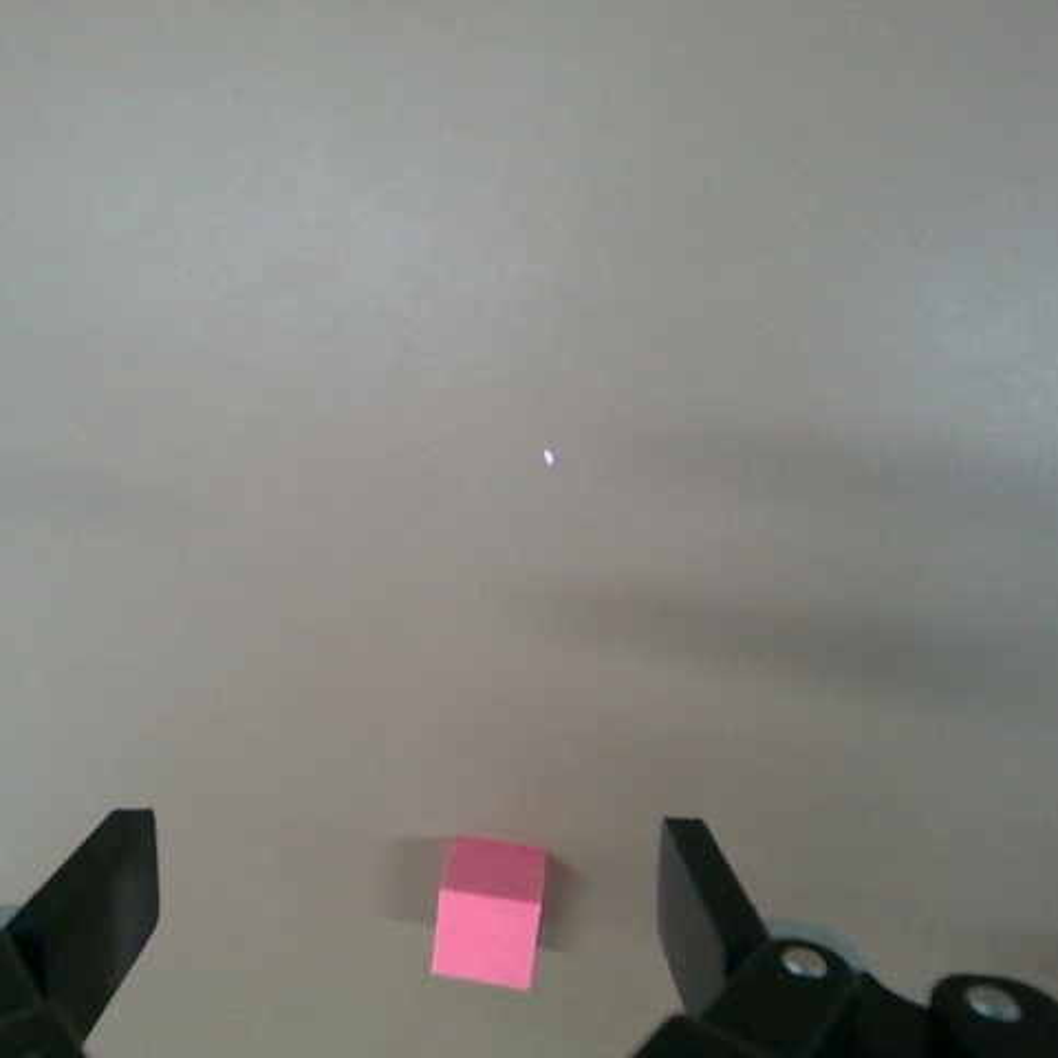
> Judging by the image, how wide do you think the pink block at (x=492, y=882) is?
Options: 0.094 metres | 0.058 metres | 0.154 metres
0.058 metres
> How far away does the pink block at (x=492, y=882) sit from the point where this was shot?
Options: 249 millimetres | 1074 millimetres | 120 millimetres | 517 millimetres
517 millimetres
